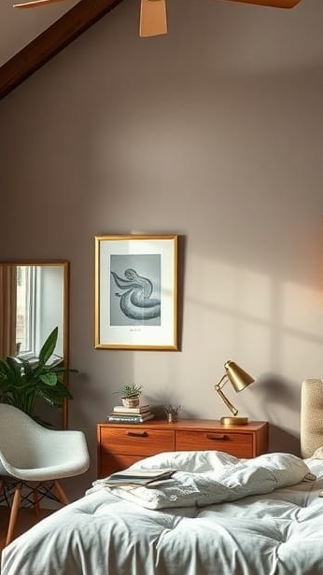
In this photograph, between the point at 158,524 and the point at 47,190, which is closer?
the point at 158,524

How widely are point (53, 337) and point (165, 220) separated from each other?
106 cm

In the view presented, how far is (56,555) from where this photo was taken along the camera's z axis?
3.19 m

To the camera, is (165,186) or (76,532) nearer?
(76,532)

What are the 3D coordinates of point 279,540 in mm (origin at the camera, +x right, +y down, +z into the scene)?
(421, 904, 3318)

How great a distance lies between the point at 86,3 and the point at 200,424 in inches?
108

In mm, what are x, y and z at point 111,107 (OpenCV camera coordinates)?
(-327, -1171, 6140)

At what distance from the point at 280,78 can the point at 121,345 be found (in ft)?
6.35

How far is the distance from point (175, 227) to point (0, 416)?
1.62 m

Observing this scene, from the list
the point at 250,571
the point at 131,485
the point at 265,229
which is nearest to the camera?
the point at 250,571

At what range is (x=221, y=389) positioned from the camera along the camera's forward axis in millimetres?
5806

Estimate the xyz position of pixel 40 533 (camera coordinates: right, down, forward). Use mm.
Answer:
(-428, 871, 3270)

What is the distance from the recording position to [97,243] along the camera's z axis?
6.11 metres

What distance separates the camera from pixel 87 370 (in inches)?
242

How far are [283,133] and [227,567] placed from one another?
131 inches

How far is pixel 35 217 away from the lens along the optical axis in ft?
20.7

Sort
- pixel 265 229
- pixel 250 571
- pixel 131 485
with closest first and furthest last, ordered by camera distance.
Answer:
pixel 250 571 → pixel 131 485 → pixel 265 229

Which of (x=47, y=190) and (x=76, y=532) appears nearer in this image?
(x=76, y=532)

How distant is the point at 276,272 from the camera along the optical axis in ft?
18.8

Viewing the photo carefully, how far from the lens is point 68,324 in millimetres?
6190

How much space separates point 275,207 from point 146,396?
1.45 metres

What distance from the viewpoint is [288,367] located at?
5.71m

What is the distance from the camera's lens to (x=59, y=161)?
625 cm
